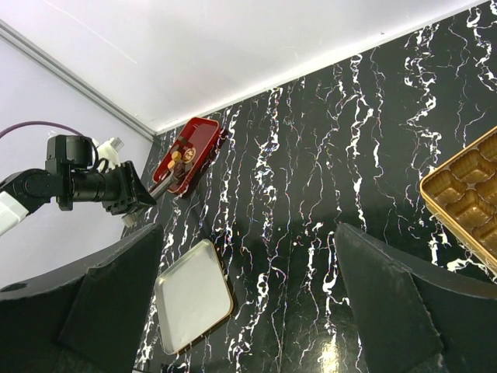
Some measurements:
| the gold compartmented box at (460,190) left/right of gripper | Right |
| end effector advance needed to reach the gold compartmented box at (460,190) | 19.3 centimeters |
